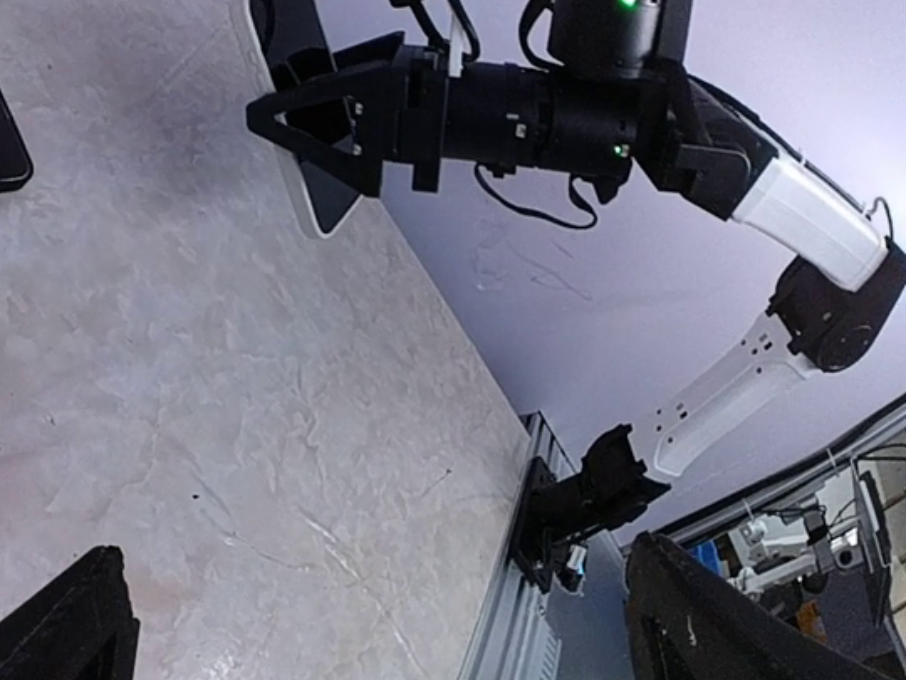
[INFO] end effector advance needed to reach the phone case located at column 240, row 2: 24 cm.
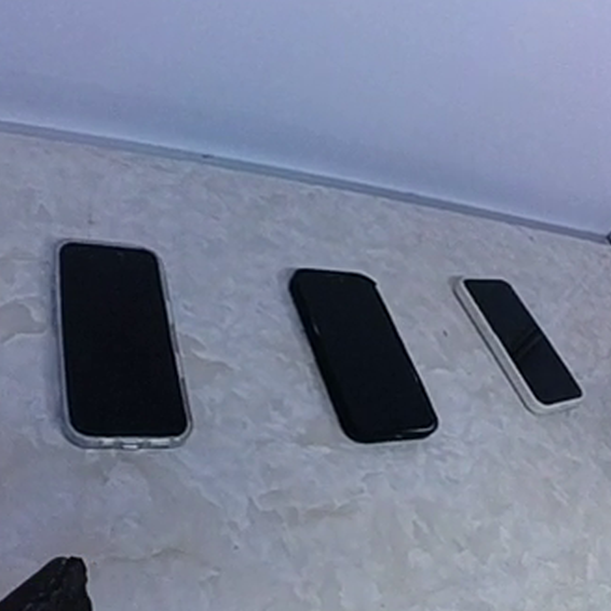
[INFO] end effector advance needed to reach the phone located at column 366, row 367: 32 cm.
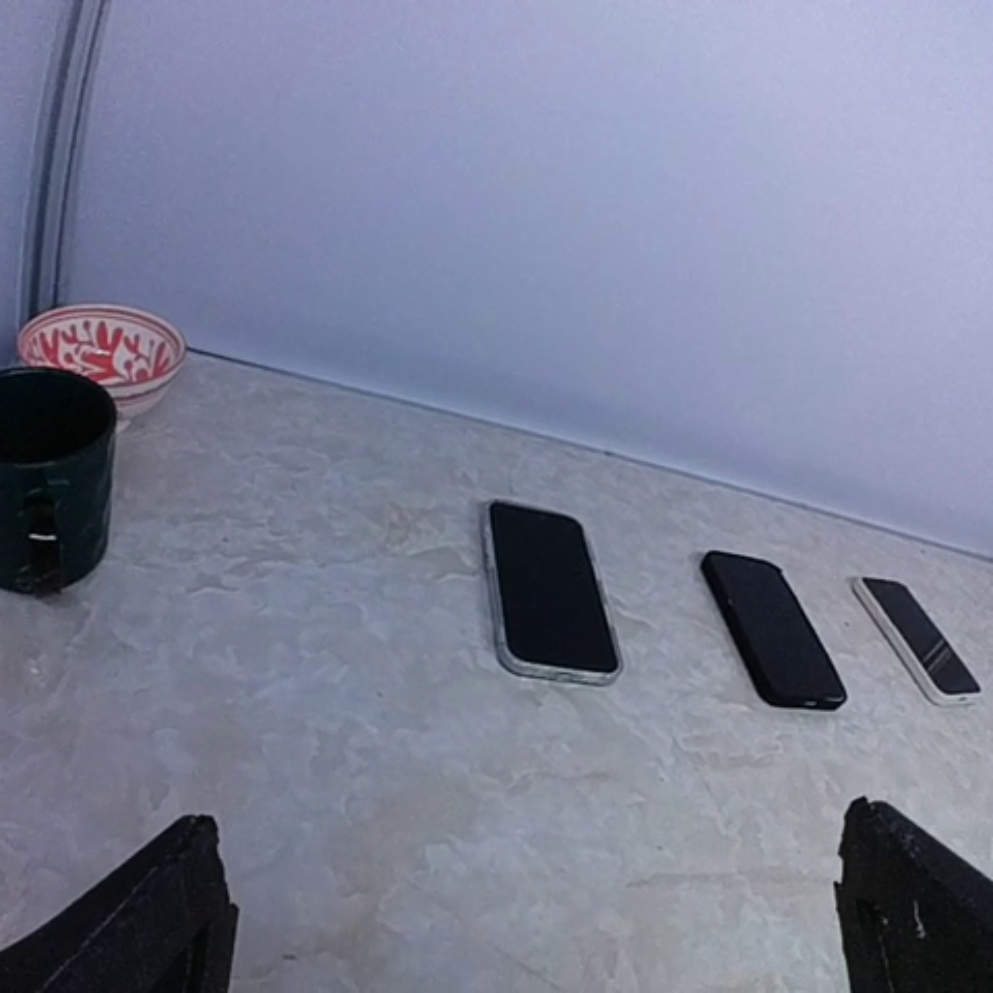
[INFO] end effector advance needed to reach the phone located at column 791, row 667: 31 cm.
